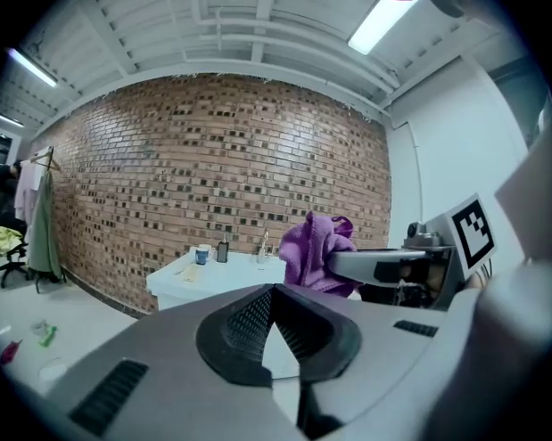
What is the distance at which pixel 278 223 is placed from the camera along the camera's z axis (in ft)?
3.22

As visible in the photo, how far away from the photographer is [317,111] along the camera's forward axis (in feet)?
3.45

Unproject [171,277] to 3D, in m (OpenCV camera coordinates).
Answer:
(-0.437, 0.241, 0.455)

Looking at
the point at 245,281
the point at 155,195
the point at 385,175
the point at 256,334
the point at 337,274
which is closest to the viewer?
the point at 256,334

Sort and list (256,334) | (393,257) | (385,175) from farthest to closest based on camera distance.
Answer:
1. (385,175)
2. (393,257)
3. (256,334)

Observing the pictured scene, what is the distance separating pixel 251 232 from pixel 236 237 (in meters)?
0.11

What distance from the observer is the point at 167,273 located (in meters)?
0.47

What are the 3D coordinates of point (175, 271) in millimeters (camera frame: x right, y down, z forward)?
(-475, 242, 525)

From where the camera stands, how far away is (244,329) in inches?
2.62

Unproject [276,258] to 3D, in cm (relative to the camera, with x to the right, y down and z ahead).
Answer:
(0.7, 28.0, 95.9)

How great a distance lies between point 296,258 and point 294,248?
1.1 cm

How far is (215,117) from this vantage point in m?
0.86

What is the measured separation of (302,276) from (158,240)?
112.7 cm

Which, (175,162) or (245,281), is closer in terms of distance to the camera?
(245,281)

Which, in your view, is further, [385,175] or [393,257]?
[385,175]

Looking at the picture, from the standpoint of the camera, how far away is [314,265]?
0.417 ft

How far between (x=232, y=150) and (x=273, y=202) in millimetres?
500

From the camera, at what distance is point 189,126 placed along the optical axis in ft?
2.70

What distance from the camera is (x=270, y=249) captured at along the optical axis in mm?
974

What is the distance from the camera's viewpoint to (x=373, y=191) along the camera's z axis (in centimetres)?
118.4

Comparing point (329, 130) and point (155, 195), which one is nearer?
point (155, 195)

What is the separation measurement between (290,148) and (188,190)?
2.728 ft

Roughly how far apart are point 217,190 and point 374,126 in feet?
6.26
